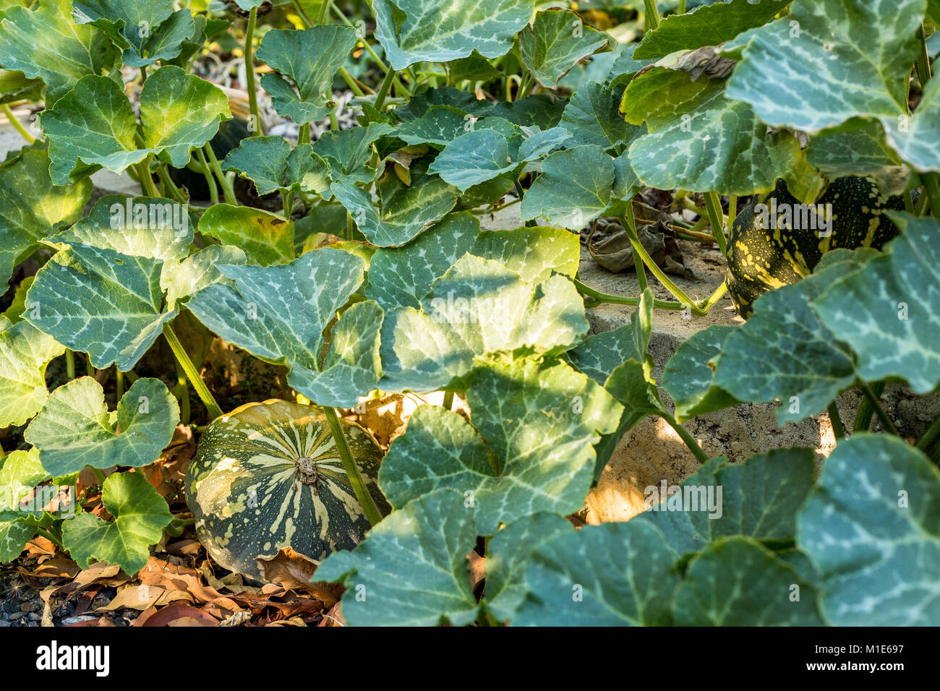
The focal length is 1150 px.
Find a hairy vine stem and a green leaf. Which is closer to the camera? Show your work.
Hairy vine stem: at (716, 220), depth ≈ 119.2 cm
Green leaf: at (516, 437), depth ≈ 99.3 cm
Compare the depths: 99.3 < 119.2
Closer: green leaf
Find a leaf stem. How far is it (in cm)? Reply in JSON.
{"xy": [251, 74], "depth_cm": 140.6}
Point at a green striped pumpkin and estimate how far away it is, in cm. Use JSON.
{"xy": [278, 485], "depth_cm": 121.9}
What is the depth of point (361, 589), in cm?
88.8
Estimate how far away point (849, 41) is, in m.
0.90
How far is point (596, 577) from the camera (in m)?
0.83
